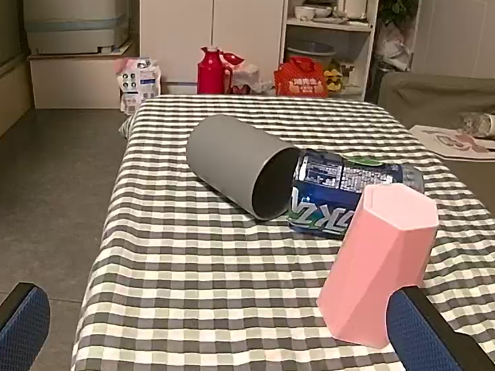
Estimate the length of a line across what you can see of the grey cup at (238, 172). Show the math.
Physical size ≈ 6.9 cm
Endpoints: (225, 200), (259, 128)
Apparent size = √((259 - 225)² + (200 - 128)²) = 80 px
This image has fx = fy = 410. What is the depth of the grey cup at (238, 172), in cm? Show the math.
Depth = focal length × physical size / apparent size = 410 × 6.9 / 80 = 35.4 cm
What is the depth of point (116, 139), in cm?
169.0
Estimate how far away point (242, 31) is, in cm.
191.8
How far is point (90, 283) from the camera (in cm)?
29.2
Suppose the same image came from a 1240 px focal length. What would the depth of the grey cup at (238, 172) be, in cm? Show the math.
Depth = focal length × physical size / apparent size = 1240 × 6.9 / 80 = 107.0 cm
